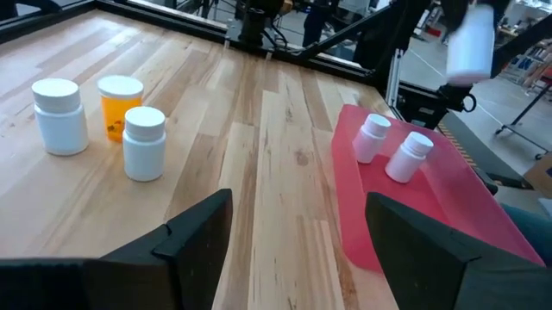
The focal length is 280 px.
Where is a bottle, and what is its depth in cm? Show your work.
Location: (60, 116)
Endpoints: (51, 78), (68, 155)
Span in pixels = √((68 − 51)² + (155 − 78)²) = 79 px
Physical span ≈ 7.8 cm
Distance from the camera = focal length × physical span ÷ span in pixels = 280 × 7.8 ÷ 79 = 27.6 cm
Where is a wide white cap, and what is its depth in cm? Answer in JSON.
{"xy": [144, 117], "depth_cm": 26.8}
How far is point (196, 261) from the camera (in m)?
0.07
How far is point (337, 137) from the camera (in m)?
0.42
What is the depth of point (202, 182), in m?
0.32
